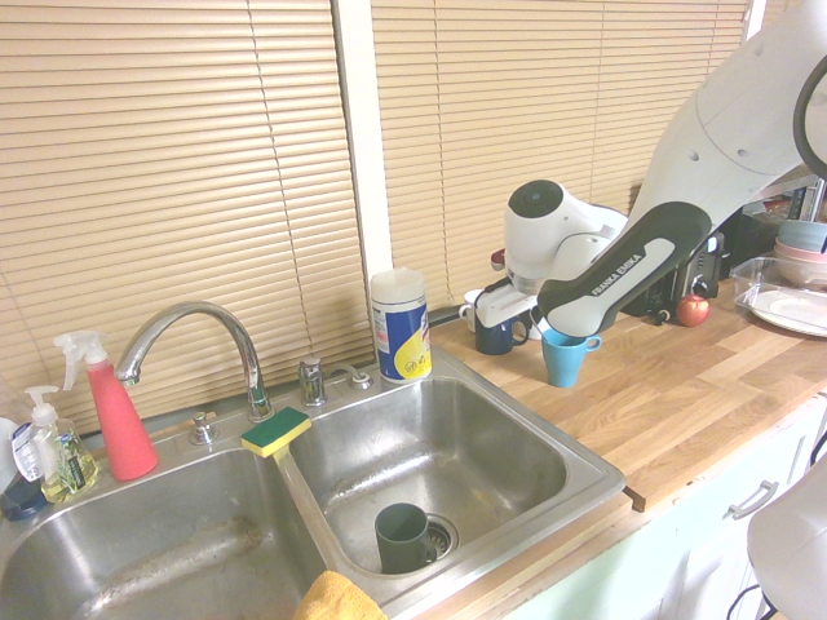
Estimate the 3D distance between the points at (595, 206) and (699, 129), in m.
0.23
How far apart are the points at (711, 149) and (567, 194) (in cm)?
22.0
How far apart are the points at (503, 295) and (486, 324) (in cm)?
6.8
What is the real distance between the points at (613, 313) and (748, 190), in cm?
19.5
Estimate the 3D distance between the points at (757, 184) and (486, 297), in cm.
40.8
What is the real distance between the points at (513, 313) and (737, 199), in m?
0.42
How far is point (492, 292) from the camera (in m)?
0.80
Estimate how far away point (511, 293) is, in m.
0.81
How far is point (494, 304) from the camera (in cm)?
80.5
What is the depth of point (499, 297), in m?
0.80
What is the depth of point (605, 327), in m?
0.64
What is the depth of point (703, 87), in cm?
46.5
